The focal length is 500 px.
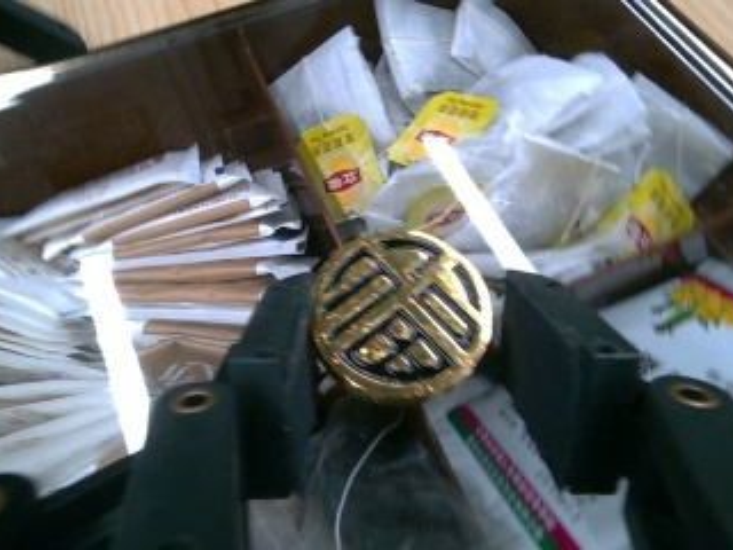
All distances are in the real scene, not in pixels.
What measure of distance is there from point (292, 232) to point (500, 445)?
0.084 meters

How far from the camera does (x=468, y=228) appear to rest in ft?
0.465

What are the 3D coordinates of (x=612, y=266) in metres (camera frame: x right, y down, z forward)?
(0.064, -0.002, 0.130)

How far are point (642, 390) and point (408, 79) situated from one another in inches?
5.18

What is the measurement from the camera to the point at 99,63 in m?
0.155

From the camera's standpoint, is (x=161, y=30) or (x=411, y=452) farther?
(x=161, y=30)

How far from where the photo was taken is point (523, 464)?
0.117 meters

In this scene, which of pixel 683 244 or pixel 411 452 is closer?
pixel 411 452

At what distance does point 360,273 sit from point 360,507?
0.153 ft

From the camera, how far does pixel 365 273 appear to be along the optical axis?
0.311 feet

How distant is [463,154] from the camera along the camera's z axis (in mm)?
141

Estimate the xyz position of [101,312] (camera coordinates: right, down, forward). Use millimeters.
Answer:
(-68, 10, 128)

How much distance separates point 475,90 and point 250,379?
0.133m

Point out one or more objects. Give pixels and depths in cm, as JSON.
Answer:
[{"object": "round gold knob", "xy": [402, 315], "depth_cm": 9.1}]

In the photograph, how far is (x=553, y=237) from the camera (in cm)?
15.0

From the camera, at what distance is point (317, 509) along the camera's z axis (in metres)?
0.099

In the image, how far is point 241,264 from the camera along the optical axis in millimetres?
137
